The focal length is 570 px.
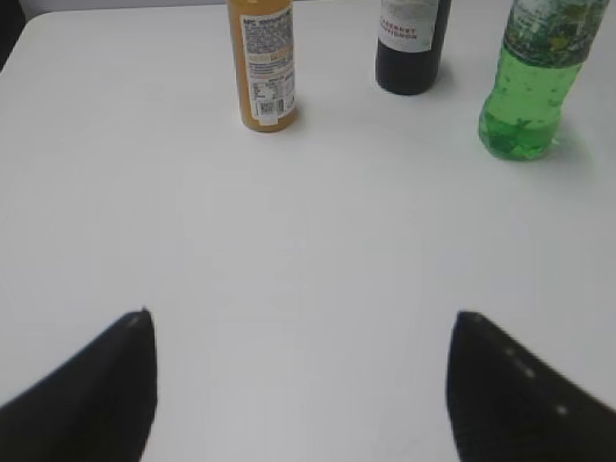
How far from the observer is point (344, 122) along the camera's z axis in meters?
0.544

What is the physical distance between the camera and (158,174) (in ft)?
1.611

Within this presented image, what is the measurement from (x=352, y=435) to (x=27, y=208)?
31.2 cm

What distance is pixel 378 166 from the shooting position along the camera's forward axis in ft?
1.653

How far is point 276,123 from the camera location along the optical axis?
0.524 metres

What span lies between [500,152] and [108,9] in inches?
18.96

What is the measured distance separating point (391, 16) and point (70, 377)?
1.571ft

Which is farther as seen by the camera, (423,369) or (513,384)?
(423,369)

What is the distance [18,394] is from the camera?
361 mm

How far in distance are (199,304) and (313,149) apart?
0.616ft

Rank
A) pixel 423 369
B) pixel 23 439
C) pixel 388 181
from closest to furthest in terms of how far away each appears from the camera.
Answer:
pixel 23 439, pixel 423 369, pixel 388 181

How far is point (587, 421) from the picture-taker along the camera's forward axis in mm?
80

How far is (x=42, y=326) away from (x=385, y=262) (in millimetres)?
248

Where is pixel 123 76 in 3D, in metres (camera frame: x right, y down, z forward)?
(-0.192, -0.161, 0.583)

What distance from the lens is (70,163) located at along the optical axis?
19.58 inches

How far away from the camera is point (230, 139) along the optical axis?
524 mm

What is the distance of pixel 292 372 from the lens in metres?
0.377

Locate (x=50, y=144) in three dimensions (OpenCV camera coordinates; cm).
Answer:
(-23.4, -7.9, 51.2)

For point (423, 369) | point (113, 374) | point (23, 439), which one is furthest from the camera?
point (423, 369)

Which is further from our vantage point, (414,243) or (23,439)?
(414,243)

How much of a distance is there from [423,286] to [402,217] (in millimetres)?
67

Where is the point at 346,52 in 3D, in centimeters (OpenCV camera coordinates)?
(4.3, -19.6, 62.1)

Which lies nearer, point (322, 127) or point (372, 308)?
point (372, 308)
